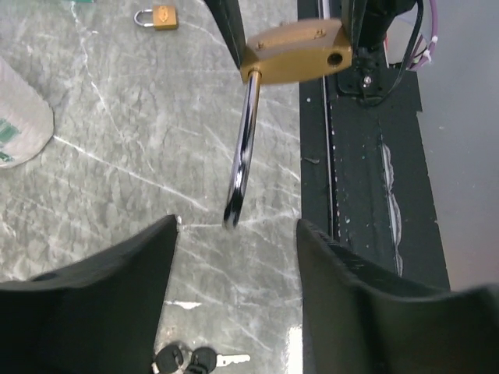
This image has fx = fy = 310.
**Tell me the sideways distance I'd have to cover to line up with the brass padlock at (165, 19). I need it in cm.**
left: 11.1 cm

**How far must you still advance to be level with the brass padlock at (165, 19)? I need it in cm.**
about 35.4 cm

